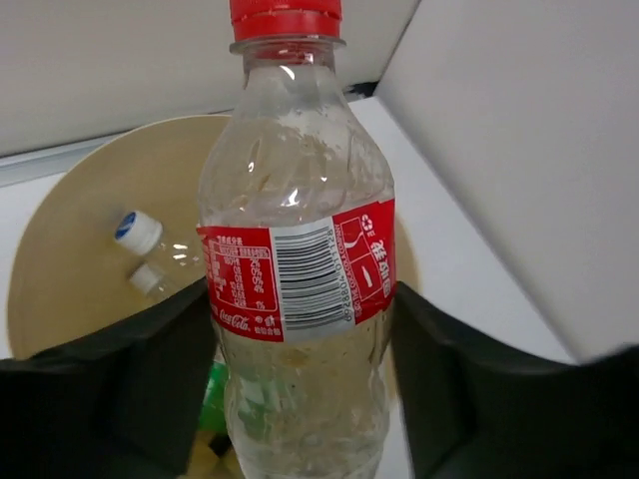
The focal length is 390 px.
Prompt: First claim: the white cap at pixel (138,234) is nearer the camera than the bottle at pixel (296,197). Second claim: the bottle at pixel (296,197) is nearer the camera than the white cap at pixel (138,234). Which is true, the second claim or the first claim?
Response: the second claim

Prompt: Suppose a pointer is wrongly resting on the bottle at pixel (296,197) instead of the white cap at pixel (138,234). To fix it, should it slide left or right in the picture?
Response: left

Prompt: Dragging both straight at the camera, does the white cap at pixel (138,234) reach it before the bottle at pixel (296,197)?
Response: no

Prompt: If the photo were cut vertically halfway between the white cap at pixel (138,234) and the bottle at pixel (296,197), would the white cap at pixel (138,234) be on the right or left piece?
Response: left

